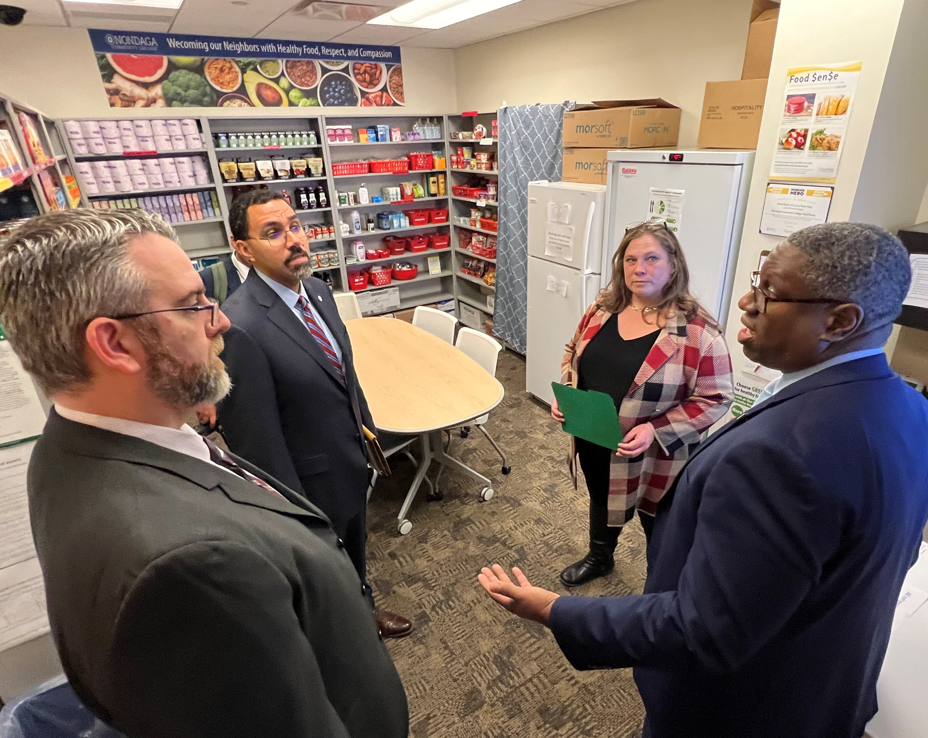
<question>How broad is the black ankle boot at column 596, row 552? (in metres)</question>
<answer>0.11 metres</answer>
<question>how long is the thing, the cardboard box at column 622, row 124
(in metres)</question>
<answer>0.60 metres</answer>
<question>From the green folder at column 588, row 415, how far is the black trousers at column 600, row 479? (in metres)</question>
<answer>0.41 metres</answer>
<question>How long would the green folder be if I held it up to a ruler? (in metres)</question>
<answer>0.29 metres</answer>
